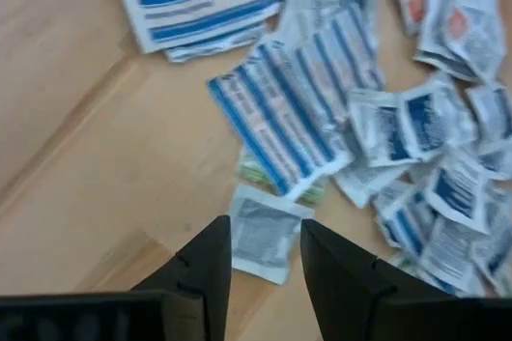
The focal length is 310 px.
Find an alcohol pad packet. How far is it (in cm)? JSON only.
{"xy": [268, 216], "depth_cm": 18.0}
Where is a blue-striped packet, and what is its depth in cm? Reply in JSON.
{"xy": [268, 111], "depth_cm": 17.7}
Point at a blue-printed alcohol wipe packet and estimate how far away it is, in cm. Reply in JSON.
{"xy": [458, 180], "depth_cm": 20.5}
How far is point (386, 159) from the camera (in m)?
0.19
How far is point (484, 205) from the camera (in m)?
0.21
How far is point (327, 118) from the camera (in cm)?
18.4
